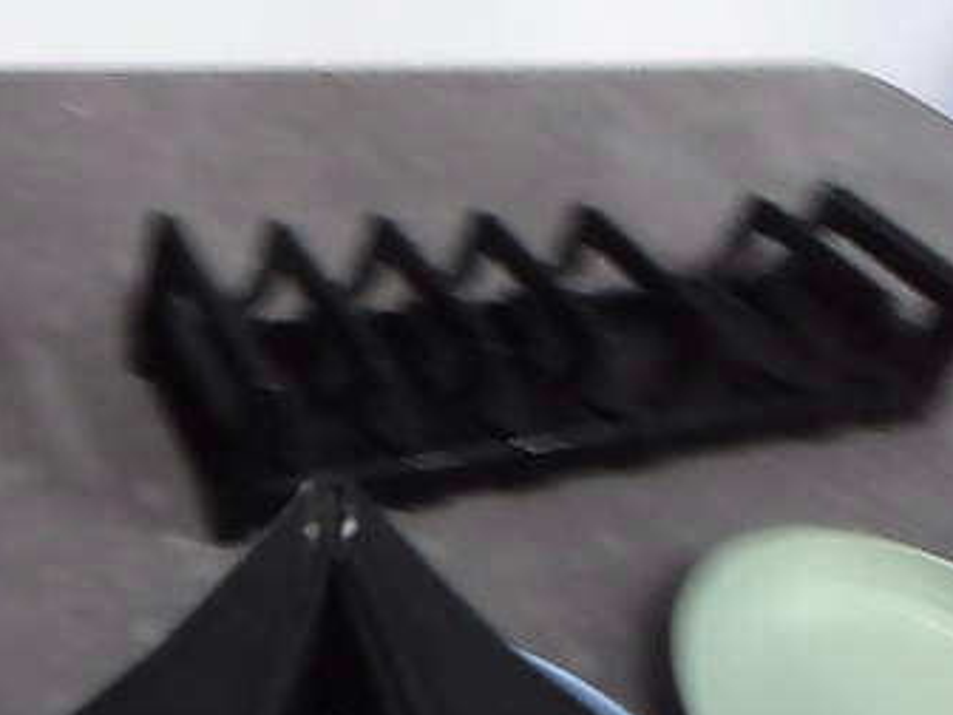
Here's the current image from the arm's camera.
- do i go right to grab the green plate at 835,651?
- yes
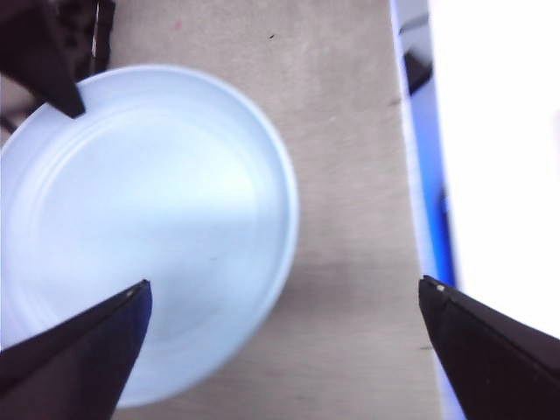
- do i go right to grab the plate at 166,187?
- no
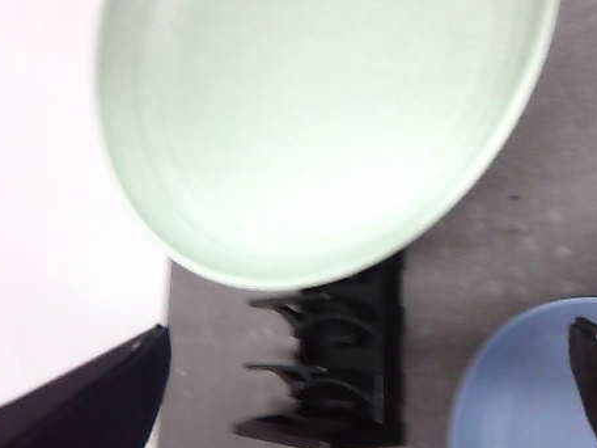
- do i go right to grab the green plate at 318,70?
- no
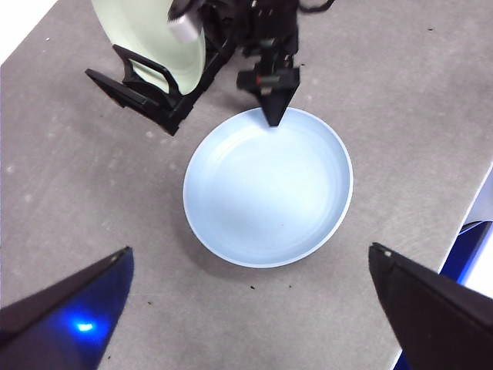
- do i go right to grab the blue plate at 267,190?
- yes
